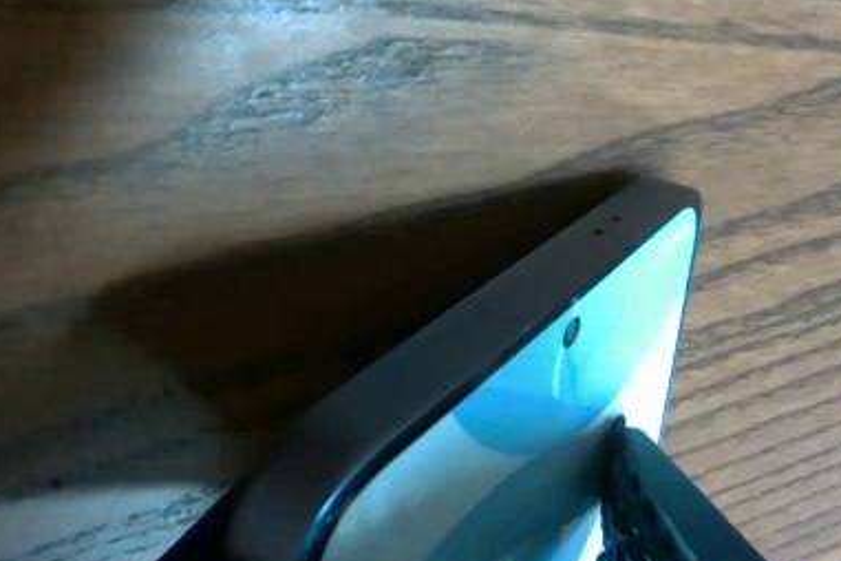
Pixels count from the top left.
Q1. Find: distance between gripper tips and the phone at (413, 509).
A: 9mm B: 25mm C: 15mm
A1. B

